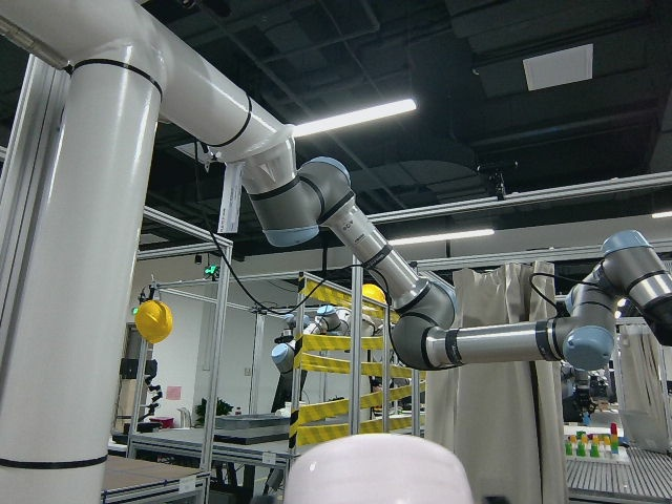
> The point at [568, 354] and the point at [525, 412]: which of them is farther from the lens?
The point at [525, 412].
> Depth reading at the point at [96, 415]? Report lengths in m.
0.585 m.
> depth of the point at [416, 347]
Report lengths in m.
1.071 m.
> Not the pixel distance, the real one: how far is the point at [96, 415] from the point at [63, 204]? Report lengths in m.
0.262 m.
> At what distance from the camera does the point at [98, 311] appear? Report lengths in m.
0.600 m.
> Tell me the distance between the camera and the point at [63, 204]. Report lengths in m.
0.605 m.
